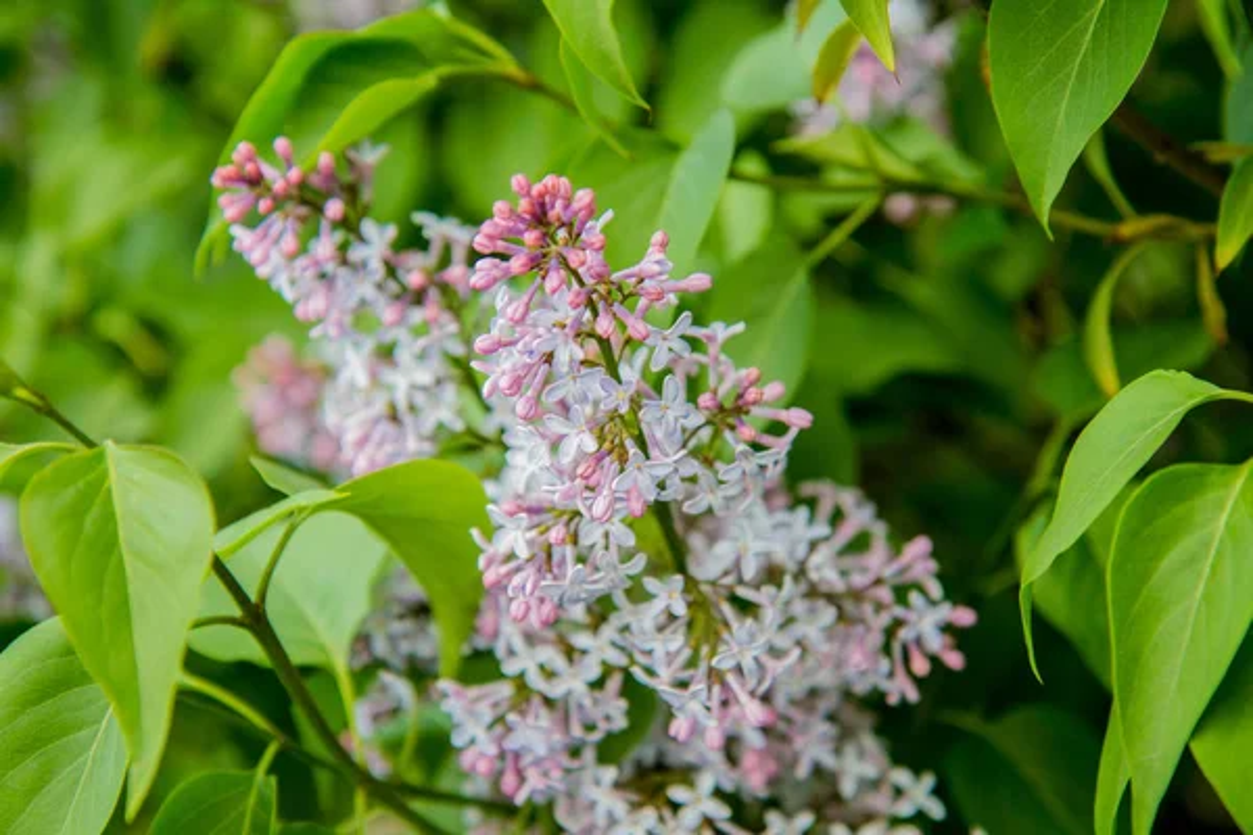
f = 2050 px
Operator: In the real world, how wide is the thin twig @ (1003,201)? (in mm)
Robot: The thin twig @ (1003,201): about 3 millimeters.
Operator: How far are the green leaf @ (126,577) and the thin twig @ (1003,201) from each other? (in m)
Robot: Around 0.254 meters.
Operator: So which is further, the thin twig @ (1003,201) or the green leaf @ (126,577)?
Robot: I think the thin twig.
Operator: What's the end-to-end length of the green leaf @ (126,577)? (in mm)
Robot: Estimated 70 millimeters.
